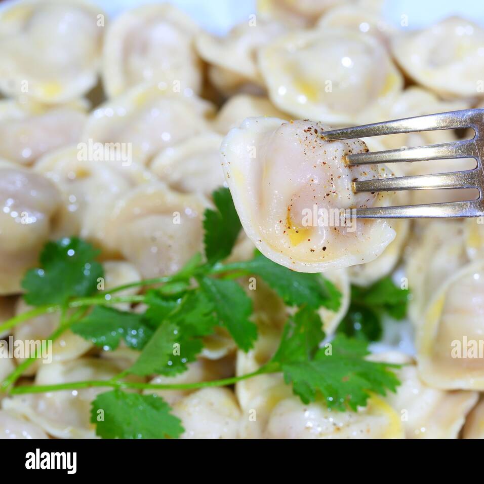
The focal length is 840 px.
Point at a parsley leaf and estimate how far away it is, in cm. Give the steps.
Location: (329, 365)
Opposite edges: (282, 340), (394, 390)
Size in pixels = sqrt((394 - 282)^2 + (390 - 340)^2) = 123 px
Real size ≈ 3.3 cm
Distance from the camera = focal length * real size / size in pixels = 840 * 3.3 / 123 = 22.5 cm
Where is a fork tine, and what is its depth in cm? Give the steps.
Location: (405, 125)
Opposite edges: (323, 135), (471, 117)
Size in pixels = sqrt((471 - 323)^2 + (135 - 117)^2) = 149 px
Real size ≈ 3.4 cm
Distance from the camera = focal length * real size / size in pixels = 840 * 3.4 / 149 = 19.2 cm
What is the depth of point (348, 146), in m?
0.201
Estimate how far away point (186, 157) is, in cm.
27.8
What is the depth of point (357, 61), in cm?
27.7
